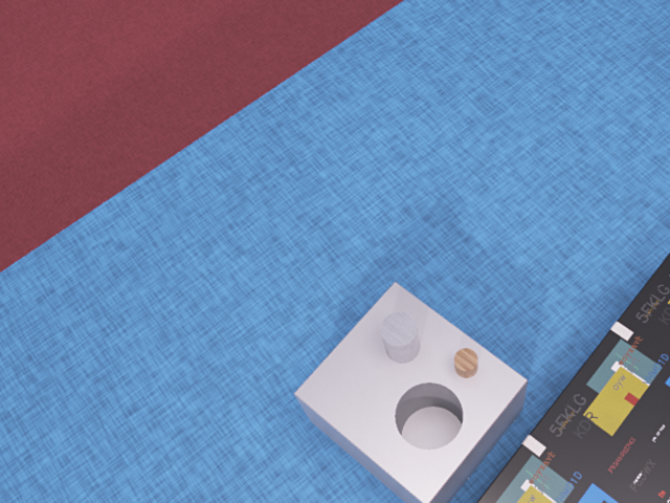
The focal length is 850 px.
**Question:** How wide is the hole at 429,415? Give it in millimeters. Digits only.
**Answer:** 35

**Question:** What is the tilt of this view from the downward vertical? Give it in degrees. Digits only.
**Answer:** 28

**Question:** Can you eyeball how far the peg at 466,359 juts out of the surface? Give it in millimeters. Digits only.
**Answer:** 12

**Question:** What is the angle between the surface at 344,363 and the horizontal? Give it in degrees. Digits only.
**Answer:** 0

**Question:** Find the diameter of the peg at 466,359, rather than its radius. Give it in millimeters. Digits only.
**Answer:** 12

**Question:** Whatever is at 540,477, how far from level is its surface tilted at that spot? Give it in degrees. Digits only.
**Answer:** 0

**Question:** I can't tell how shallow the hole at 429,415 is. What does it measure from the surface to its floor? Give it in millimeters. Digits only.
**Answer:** 44

